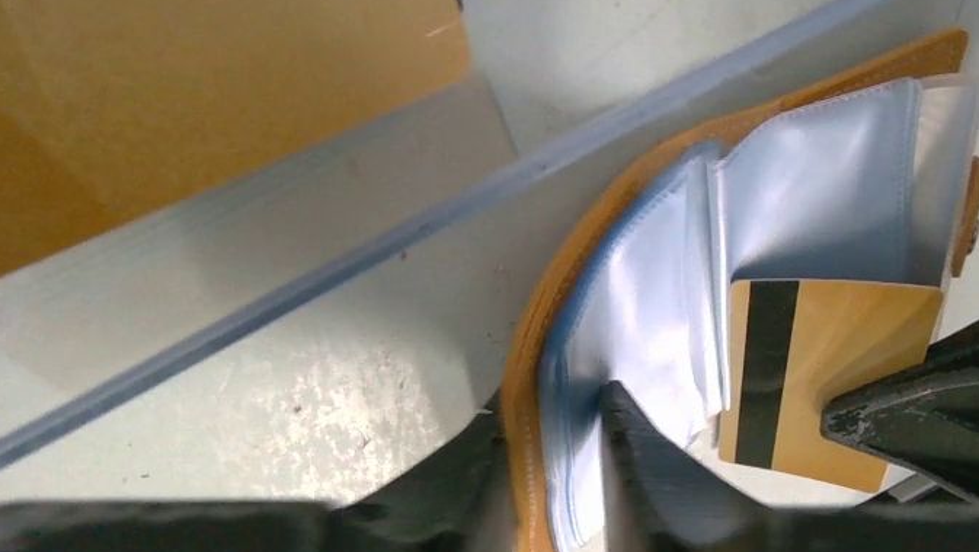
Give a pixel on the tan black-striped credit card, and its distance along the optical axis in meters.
(821, 389), 0.187 metres
